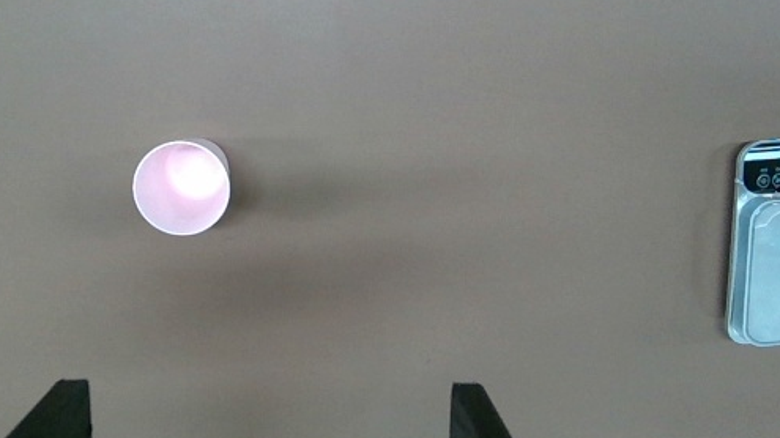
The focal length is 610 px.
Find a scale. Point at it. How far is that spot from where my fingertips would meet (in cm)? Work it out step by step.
Where the fingertips would meet: pixel (273, 396), depth ≈ 16.4 cm
Scale: pixel (771, 237), depth ≈ 55.4 cm
Forward = object depth − fingertip depth = 55.4 − 16.4 = 39.0 cm
Right of the fingertips ≈ 43.1 cm
Down from the fingertips ≈ 0.3 cm
Distance = √(forward² + right² + down²) = √(39.0² + 43.1² + 0.3²) = 58.1 cm
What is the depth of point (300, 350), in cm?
59.8
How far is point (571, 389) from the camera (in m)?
0.615
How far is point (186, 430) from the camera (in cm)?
61.1
